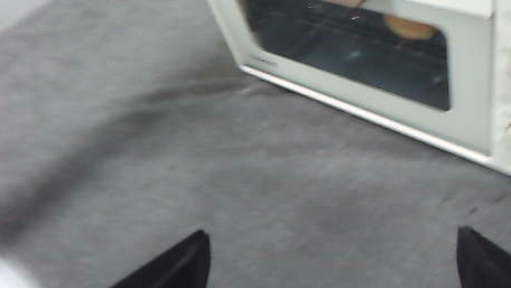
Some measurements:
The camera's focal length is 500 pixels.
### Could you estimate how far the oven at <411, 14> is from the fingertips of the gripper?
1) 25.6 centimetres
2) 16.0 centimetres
1

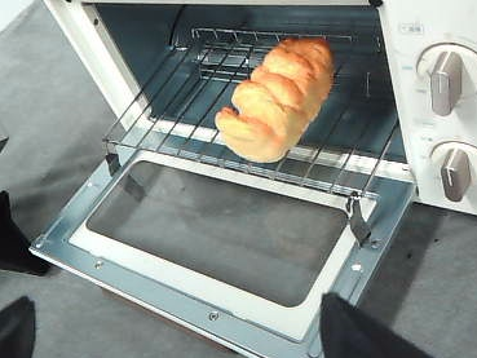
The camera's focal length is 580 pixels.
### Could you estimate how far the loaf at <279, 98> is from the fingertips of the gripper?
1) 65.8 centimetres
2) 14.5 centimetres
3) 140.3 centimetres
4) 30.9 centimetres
4

